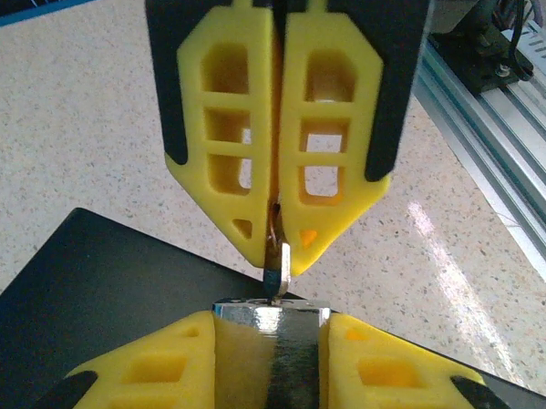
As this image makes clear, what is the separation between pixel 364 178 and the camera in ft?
0.259

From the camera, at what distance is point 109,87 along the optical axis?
17.22 inches

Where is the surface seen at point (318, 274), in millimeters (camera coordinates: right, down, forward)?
(39, 60, 302)

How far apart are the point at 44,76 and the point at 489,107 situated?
539mm

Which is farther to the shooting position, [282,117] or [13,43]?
[13,43]

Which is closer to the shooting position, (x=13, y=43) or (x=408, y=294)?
(x=408, y=294)

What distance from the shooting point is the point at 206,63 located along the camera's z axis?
75mm

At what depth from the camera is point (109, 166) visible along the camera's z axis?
378 millimetres

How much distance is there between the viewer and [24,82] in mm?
458

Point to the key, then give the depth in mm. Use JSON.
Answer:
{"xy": [276, 273], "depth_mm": 91}

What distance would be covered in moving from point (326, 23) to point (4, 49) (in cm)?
61.2

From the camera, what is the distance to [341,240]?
31.5cm

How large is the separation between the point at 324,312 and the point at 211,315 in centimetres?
2.8

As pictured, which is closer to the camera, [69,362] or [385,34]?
[385,34]

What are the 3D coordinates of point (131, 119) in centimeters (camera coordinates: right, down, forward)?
(-16.4, -9.8, 40.8)

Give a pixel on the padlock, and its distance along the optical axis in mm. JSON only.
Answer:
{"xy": [272, 364], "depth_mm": 82}

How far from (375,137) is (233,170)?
0.037 m

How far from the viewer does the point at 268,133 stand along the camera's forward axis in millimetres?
77

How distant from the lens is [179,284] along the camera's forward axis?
0.127m
